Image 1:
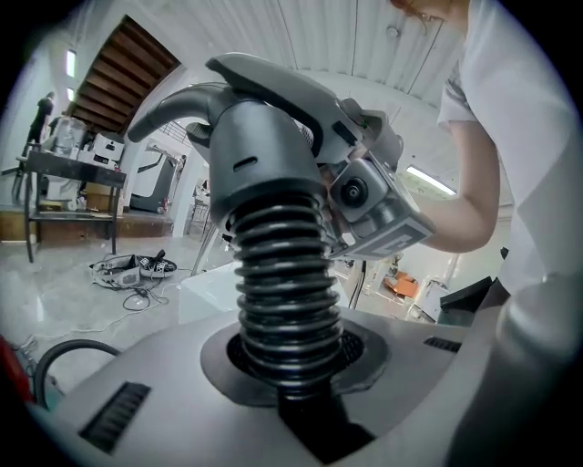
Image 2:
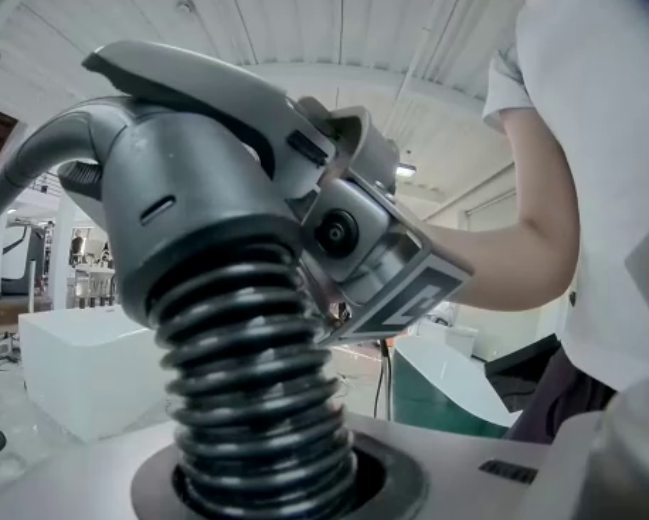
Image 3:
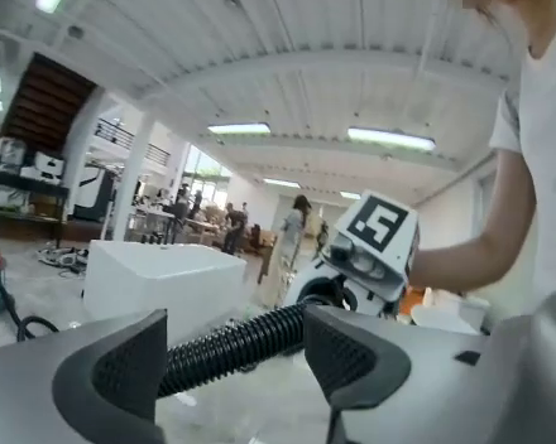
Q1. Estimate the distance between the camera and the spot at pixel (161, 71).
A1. 203 centimetres.

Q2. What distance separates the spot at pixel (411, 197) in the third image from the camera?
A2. 473 centimetres.

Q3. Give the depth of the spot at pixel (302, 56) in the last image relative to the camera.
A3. 167 centimetres.

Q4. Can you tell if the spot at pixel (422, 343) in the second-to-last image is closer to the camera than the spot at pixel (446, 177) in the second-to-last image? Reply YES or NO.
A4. YES.

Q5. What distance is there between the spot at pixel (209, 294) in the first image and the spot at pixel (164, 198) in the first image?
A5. 261 centimetres.

